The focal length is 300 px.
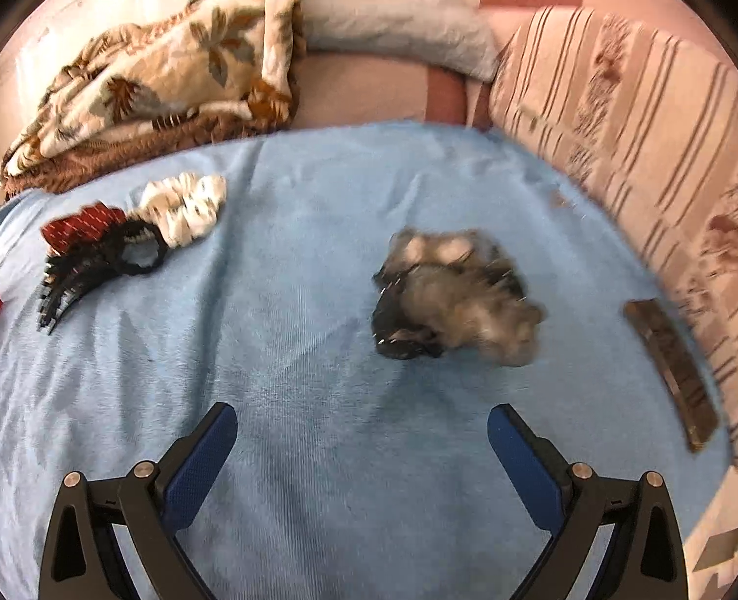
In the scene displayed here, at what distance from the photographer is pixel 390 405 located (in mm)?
145

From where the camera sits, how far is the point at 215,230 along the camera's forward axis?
225 mm

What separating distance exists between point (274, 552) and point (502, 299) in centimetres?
15.3

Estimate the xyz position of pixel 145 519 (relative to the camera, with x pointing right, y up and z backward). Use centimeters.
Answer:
(-5.0, -4.8, -3.8)

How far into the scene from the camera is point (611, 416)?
0.450ft

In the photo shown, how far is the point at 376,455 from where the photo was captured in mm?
126

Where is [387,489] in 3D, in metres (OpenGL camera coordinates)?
(0.009, -0.084, -0.115)

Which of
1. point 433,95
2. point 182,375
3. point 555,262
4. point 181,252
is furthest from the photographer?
point 433,95

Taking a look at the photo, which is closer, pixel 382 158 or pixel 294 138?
pixel 382 158

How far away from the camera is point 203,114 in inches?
14.54

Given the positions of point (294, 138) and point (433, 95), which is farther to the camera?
point (433, 95)

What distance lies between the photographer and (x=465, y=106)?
515mm

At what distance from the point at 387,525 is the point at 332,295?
0.14 metres

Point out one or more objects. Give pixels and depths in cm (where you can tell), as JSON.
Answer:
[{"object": "grey gauzy scrunchie", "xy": [457, 293], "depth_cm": 12.3}, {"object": "striped cushion", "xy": [638, 141]}, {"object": "dark barrette", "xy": [672, 372]}]

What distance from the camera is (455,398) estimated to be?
5.83 inches

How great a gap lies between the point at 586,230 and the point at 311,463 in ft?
1.25

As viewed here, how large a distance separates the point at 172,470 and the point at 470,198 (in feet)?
1.08

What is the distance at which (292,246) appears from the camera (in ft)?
0.73
